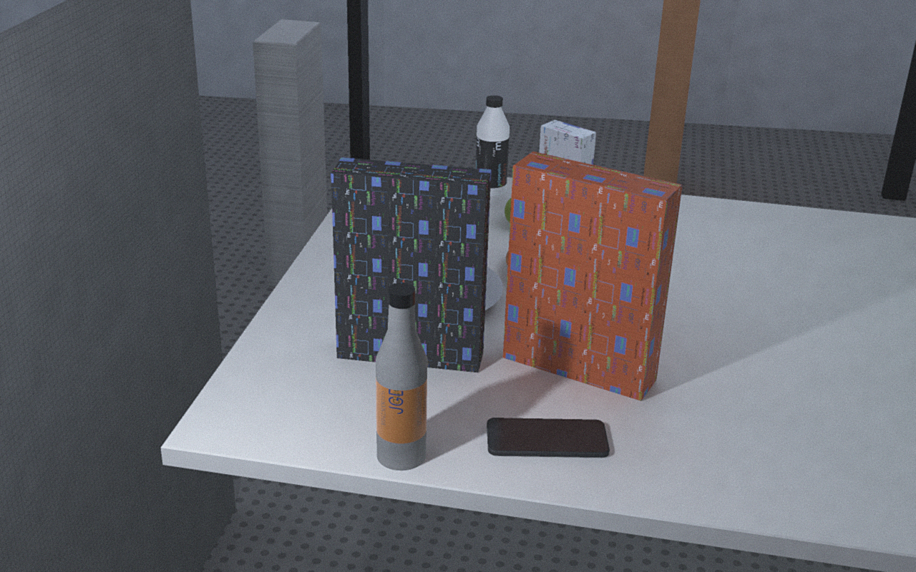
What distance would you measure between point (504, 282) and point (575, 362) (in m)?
0.290

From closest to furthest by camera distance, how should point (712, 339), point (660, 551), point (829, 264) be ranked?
1. point (712, 339)
2. point (829, 264)
3. point (660, 551)

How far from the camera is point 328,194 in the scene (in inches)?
169.91

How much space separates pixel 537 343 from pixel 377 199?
299 mm

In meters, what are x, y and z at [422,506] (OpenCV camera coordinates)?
(-0.086, 0.536, 2.704)

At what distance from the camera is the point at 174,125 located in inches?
82.23

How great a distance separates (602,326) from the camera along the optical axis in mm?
1453

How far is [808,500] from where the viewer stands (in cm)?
130.2

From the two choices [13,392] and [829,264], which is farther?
[829,264]

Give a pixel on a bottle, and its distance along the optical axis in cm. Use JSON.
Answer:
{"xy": [401, 386], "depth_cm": 127.3}

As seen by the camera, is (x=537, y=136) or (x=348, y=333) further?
(x=537, y=136)

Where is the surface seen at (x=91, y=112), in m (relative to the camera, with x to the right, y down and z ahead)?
(-0.583, -0.276, 1.776)

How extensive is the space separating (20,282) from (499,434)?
29.69 inches

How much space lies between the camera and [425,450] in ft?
4.415

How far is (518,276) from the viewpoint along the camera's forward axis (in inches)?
58.52

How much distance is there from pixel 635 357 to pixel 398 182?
0.381 metres

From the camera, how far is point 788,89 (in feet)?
16.411

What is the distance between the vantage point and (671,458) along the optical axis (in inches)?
53.76
